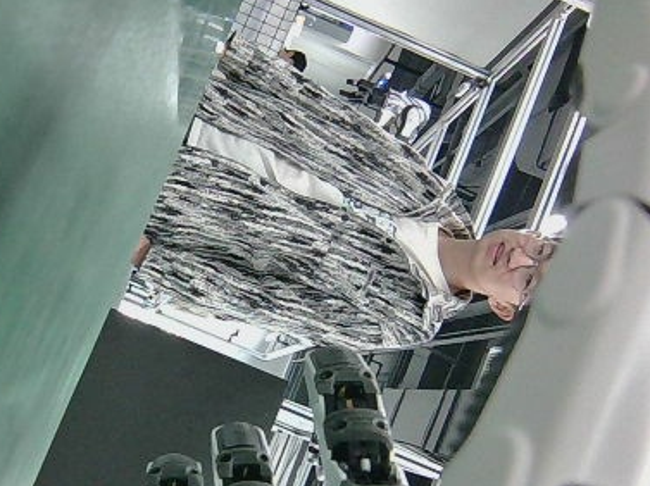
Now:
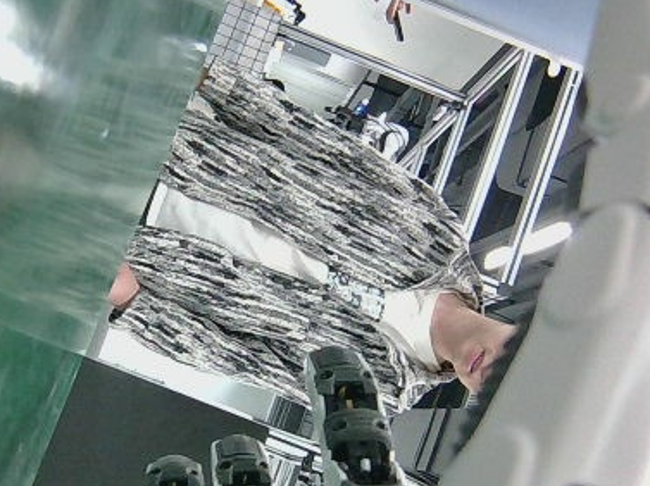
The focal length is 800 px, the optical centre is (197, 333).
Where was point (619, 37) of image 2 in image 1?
moved
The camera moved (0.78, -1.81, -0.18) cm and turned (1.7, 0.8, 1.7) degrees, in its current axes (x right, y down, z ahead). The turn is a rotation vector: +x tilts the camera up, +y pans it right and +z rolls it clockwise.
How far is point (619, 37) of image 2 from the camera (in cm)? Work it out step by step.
In image 1: it moved, so can't triangulate
Depth by eye ≈ 8.7 cm
